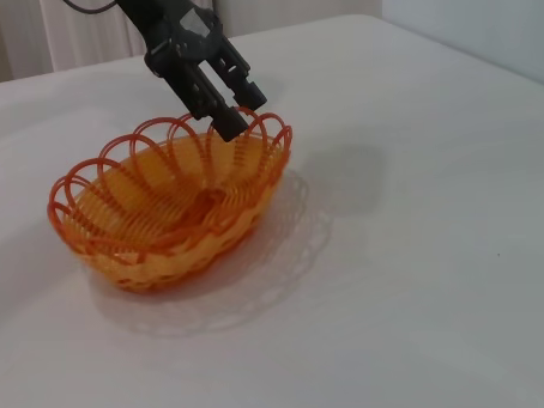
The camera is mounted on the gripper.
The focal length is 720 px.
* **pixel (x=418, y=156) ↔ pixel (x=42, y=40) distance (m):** 1.429
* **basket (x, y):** (x=175, y=208)
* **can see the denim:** N
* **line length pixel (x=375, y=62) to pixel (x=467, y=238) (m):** 0.309
